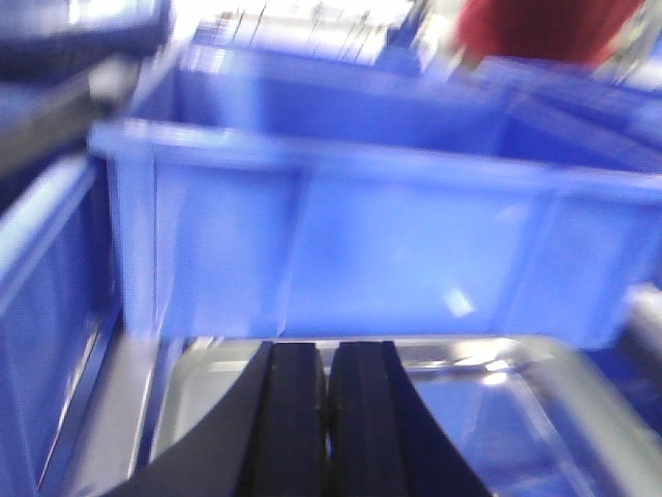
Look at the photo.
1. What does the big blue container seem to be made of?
It seems to be made of smooth, slightly shiny plastic.
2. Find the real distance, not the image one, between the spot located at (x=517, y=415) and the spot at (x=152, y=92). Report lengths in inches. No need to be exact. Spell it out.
Sixteen inches
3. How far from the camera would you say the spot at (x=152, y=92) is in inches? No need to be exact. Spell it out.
Nineteen inches
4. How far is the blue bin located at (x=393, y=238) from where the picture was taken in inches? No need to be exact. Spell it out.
Fifteen inches
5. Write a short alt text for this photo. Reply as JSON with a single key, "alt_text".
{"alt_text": "Blurry close-up of a blue bin behind a pale-rimmed container, with dark gripper fingers at the bottom edge."}
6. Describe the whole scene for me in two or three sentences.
A blue open container fills much of the view, with a pale grey rim of something lower in front of it. Two dark gripper fingers reach in from the bottom edge, and a blurry red shape shows at the top right. The picture is quite out of focus, so fine details are hard to make out.
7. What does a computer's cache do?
It keeps recently or often used data close at hand so it can be fetched faster.
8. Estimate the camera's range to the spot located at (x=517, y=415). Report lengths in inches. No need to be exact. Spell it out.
Sixteen inches
